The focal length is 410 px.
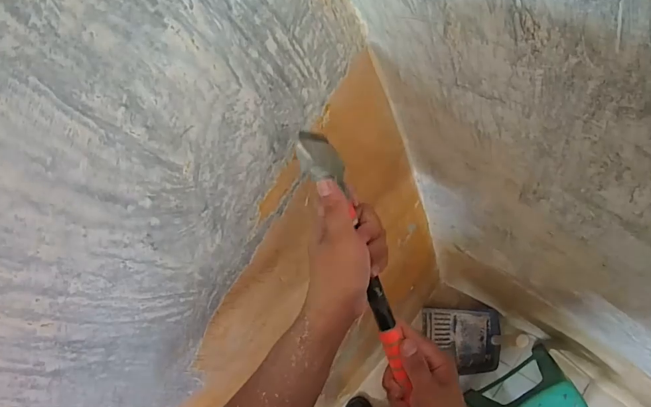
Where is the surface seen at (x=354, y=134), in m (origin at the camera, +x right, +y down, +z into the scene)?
(0.033, -0.077, 0.452)

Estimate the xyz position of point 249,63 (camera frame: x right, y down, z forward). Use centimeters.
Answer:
(-5.5, -10.3, 28.4)

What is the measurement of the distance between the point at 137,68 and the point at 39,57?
6.4cm

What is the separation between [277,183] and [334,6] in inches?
6.83

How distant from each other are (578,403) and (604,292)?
1.617ft

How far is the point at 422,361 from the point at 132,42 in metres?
0.379

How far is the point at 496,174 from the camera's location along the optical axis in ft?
1.491

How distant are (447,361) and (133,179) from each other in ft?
1.139

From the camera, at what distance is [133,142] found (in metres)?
0.241

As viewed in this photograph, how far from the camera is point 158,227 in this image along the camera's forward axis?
0.971ft

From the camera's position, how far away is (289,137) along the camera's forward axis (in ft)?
1.196

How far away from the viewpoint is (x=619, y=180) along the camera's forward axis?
0.280 m

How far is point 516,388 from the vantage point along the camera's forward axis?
121.7 centimetres

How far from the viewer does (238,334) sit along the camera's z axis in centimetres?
48.9

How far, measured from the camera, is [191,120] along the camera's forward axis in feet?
0.886

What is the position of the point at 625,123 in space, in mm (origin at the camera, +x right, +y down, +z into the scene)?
(208, -55, 222)

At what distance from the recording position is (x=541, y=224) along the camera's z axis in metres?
0.477
